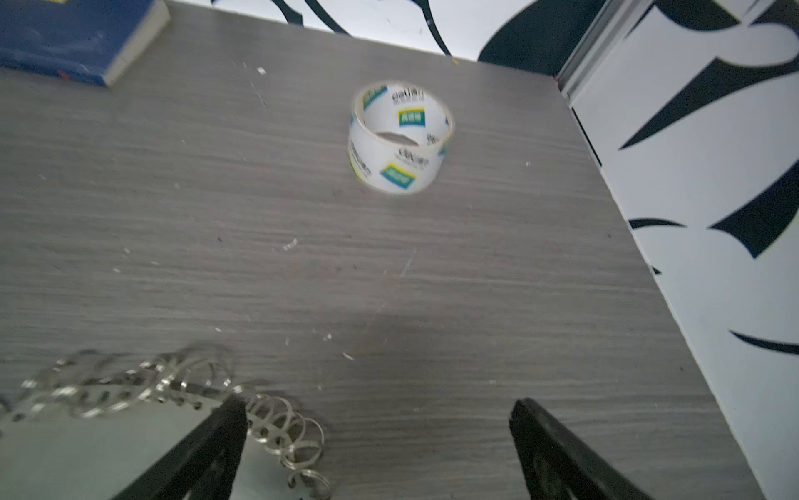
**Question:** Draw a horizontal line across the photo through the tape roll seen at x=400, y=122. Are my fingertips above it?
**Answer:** no

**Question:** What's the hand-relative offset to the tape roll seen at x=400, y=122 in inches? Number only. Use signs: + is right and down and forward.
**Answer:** [+0.9, -2.8, +9.6]

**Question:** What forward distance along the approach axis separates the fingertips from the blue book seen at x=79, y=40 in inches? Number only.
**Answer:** 10.2

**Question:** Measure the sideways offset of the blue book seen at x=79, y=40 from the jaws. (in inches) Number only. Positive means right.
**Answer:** -10.9

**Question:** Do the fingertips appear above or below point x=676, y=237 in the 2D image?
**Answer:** below

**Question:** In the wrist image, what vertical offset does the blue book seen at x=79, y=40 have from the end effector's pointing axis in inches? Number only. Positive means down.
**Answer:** -5.4

